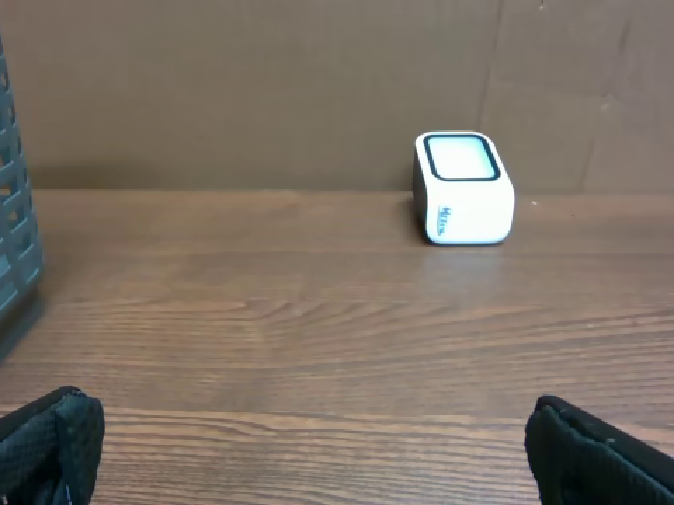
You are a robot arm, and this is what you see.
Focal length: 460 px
1. what's the real distance the brown cardboard wall seen at [278, 84] to pixel [664, 392]
Answer in a sentence.
It comes to 49.1 centimetres.
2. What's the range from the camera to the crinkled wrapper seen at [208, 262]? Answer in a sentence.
This photo doesn't show any crinkled wrapper.
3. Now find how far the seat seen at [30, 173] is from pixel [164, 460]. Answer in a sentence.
No seat in view, so I can't say.
4. How far is pixel [591, 428] from where the picture was taken? Answer in a sentence.
The camera is 7.9 centimetres from pixel [591, 428].
